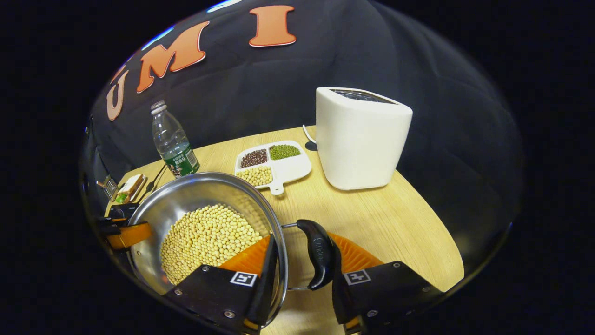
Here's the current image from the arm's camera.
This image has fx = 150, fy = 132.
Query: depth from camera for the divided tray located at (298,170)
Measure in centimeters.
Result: 27.1
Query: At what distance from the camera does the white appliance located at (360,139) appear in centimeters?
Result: 16.5
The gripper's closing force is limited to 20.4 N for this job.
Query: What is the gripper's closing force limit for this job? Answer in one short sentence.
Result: The closing force limit is 20.4 N.
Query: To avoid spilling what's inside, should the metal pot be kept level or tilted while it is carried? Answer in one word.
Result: Level
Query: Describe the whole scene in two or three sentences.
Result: A gripper with orange fingers is at a metal pot of pale yellow beans on a light wooden table. Behind it are a clear plastic bottle, a white divided tray holding different beans, and a tall white appliance. The background is dark, with large orange and white letters at the top.
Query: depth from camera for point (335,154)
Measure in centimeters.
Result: 19.9
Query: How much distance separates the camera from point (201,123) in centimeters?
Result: 44.5
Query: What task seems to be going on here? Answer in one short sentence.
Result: The gripper seems to be handling a metal pot of beans by its black handle.
